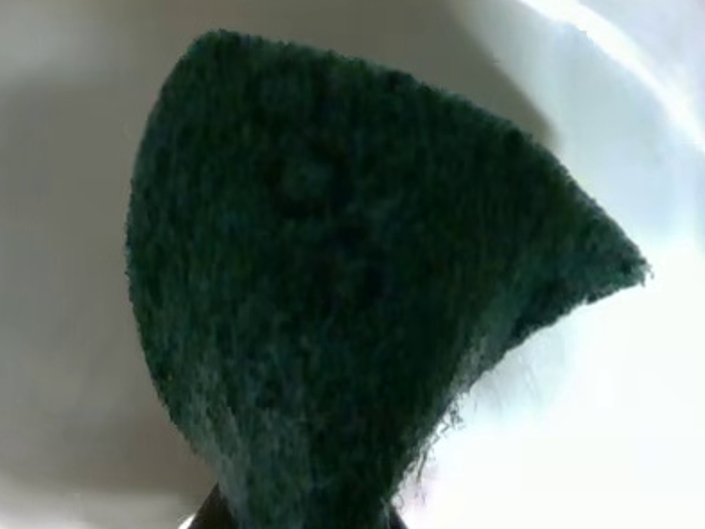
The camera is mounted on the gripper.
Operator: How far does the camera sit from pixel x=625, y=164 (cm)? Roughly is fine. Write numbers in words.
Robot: Ten centimetres
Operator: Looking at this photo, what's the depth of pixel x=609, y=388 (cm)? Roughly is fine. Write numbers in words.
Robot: Eleven centimetres
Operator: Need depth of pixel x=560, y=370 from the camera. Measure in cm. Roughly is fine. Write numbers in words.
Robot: Eleven centimetres
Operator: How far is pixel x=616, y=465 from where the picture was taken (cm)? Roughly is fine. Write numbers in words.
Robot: Twelve centimetres
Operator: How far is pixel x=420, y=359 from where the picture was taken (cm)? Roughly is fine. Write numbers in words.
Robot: Seven centimetres
